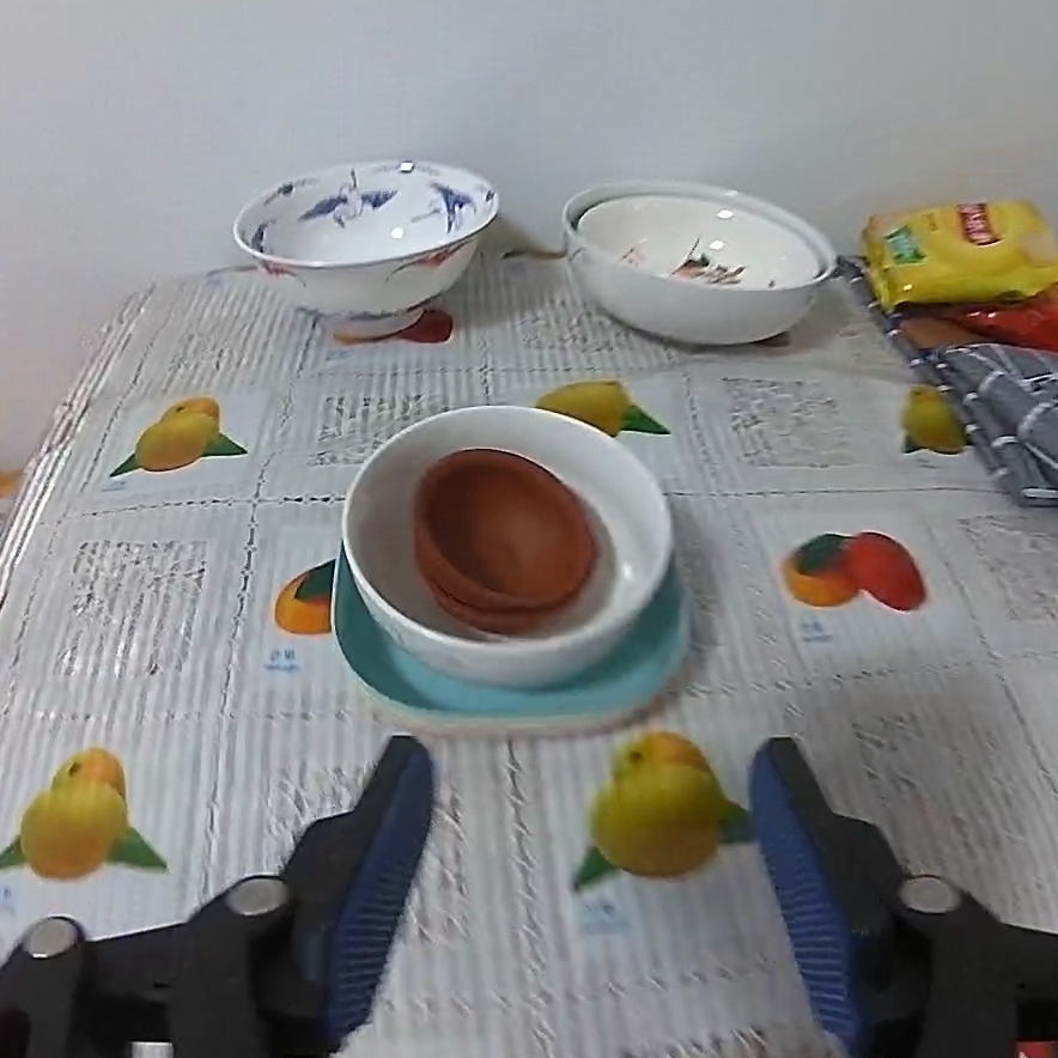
How far apart are the white ceramic bowl located at <366, 241> and the brown bowl located at <506, 548> in real space, point to point? Tell me briefly.
I get 13.8 inches.
Tell me the width of the brown bowl located at <506, 548> in the real world. Tell me briefly.
That'd be about 2.8 inches.
closest to cam between the white ceramic bowl located at <366, 241> and the brown bowl located at <506, 548>? Tell me briefly.
Going with the brown bowl.
